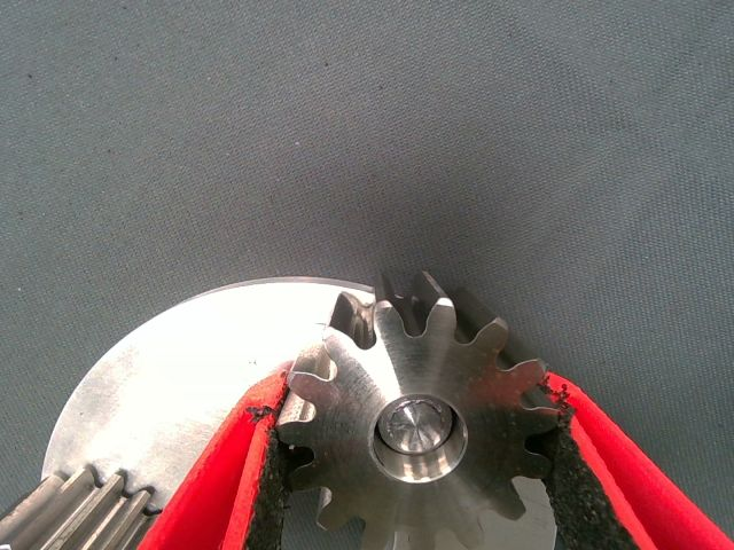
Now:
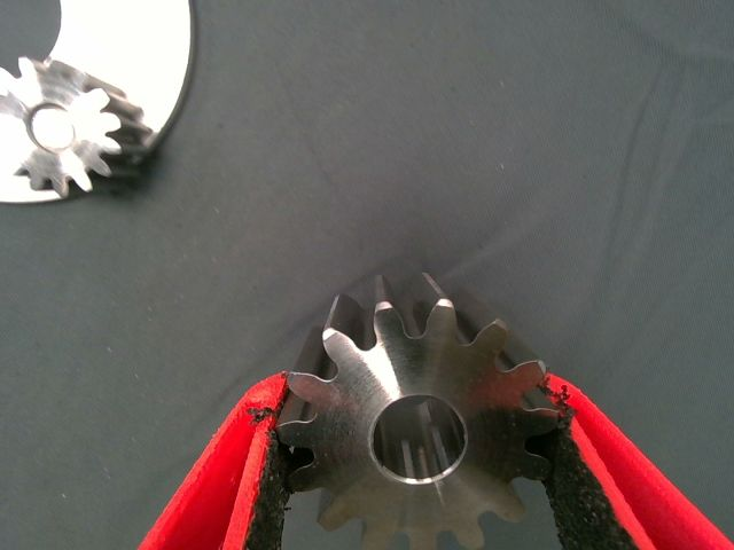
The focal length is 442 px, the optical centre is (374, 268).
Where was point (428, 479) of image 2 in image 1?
moved
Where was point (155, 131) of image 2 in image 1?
out of view
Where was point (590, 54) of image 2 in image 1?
out of view
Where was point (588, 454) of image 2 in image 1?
on the gripper
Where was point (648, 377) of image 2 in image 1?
out of view
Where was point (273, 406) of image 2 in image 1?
on the gripper
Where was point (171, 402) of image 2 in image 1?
out of view
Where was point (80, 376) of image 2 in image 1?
out of view
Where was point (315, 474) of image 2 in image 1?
on the gripper
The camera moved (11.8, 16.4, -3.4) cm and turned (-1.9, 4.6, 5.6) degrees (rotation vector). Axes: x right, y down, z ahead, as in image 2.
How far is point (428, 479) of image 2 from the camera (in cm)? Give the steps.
In image 1: it moved, so can't triangulate
Estimated depth ≈ 7.8 cm
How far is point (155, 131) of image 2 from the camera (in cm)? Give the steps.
In image 1: out of view, so can't triangulate
Estimated depth ≈ 17.0 cm
